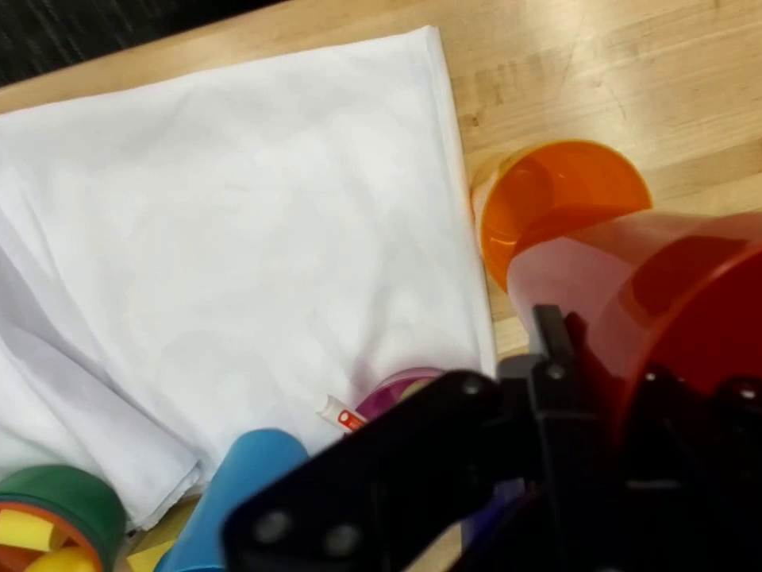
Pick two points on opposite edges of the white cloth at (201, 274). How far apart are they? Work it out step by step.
Actual size ≈ 26.3 cm
Endpoints: (164, 81), (233, 439)
Apparent size = √((233 − 164)² + (439 − 81)²) = 365 px
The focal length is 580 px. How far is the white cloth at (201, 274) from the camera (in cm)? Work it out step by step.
Depth = focal length × actual size ÷ apparent size = 580 × 26.3 ÷ 365 = 41.8 cm
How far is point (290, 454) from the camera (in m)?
0.447
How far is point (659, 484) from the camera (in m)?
0.097
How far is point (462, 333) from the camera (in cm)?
45.0
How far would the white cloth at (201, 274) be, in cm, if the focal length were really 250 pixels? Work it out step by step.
Depth = focal length × actual size ÷ apparent size = 250 × 26.3 ÷ 365 = 18.0 cm
